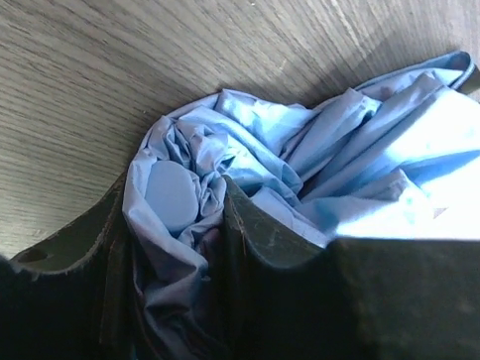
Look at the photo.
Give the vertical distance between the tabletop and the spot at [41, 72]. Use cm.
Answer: 0.0 cm
